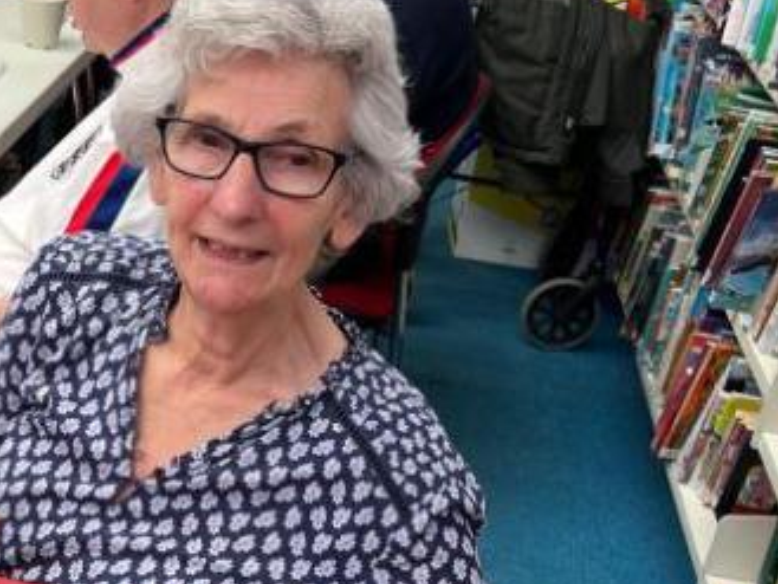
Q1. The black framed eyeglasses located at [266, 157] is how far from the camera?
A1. 145 cm.

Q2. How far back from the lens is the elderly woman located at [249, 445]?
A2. 143 cm.

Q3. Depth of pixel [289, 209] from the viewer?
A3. 145 cm.

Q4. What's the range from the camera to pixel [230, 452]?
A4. 144 cm.

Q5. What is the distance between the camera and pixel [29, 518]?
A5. 148 cm.

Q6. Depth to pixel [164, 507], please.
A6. 144 cm.

